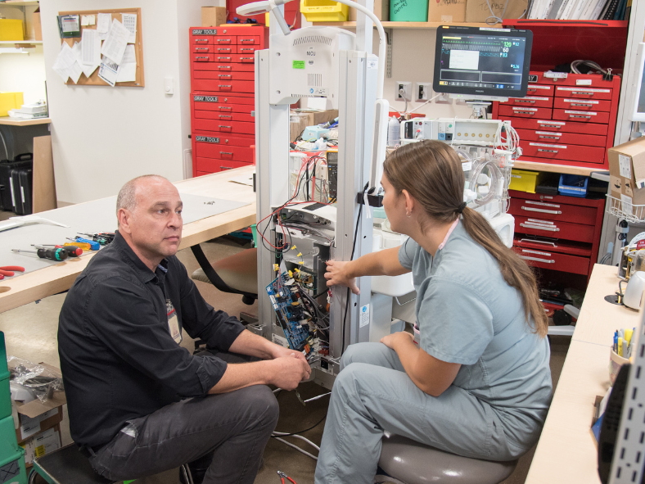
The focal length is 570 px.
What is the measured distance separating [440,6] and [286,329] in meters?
2.41

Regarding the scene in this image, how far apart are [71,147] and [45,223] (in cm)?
346

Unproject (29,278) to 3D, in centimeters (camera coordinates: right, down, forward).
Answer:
(-88, 11, 177)

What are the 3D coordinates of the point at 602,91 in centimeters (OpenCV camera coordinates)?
(145, -78, 289)

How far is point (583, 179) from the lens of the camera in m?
3.08

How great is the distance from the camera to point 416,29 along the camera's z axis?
12.8 ft

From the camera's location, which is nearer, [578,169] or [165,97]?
[578,169]

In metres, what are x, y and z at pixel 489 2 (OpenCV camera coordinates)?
(0.99, -1.42, 3.34)

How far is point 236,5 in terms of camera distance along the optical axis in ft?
14.8

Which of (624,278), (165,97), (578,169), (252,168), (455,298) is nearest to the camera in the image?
(455,298)

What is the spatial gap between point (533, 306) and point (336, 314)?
0.80 meters

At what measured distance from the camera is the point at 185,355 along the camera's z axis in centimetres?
155

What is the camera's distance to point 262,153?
204 cm

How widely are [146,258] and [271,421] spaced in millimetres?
582

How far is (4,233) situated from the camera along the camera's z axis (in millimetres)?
2199

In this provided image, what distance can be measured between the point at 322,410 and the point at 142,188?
1270 mm

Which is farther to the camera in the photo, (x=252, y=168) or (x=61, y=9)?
(x=61, y=9)

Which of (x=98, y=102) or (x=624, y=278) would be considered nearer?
(x=624, y=278)

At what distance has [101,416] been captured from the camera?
4.98 ft

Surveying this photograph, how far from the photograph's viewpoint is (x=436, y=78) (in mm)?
2871

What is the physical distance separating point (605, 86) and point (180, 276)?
2.36 m

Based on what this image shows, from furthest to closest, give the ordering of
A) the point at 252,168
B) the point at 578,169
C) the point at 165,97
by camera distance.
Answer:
the point at 165,97, the point at 252,168, the point at 578,169

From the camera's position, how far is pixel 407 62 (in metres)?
4.01
